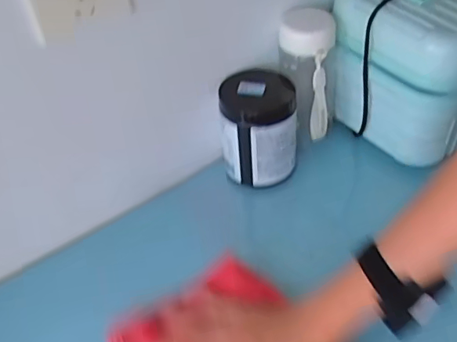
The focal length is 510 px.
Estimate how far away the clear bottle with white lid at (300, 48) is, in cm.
63.6
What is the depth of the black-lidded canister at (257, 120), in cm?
62.8
